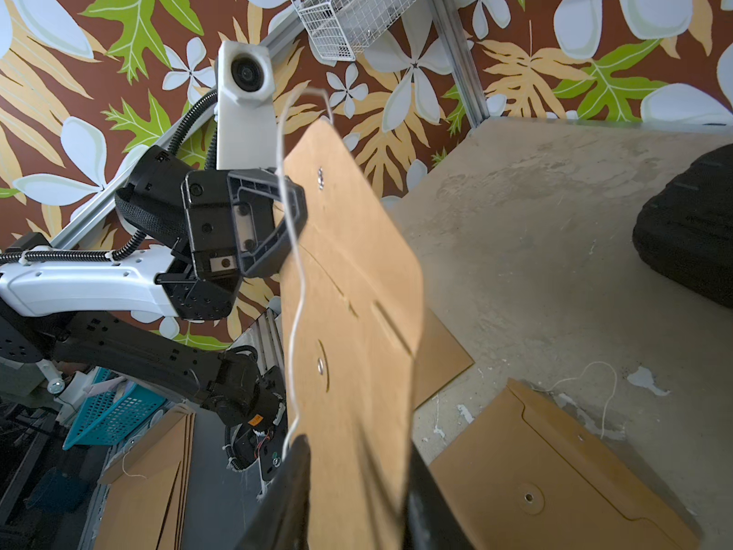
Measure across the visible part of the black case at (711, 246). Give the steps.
Real size ~ 15.3 cm
Endpoints: (711, 151), (711, 299)
Apparent size = 299 - 151 = 148 px
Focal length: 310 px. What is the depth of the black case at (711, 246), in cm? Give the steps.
Distance from the camera = focal length * real size / apparent size = 310 * 15.3 / 148 = 32.0 cm
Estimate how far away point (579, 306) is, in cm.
38.5
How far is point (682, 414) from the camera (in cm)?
27.9
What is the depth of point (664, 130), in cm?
48.4
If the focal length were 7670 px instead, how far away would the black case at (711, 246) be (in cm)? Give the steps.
Distance from the camera = focal length * real size / apparent size = 7670 * 15.3 / 148 = 792.9 cm
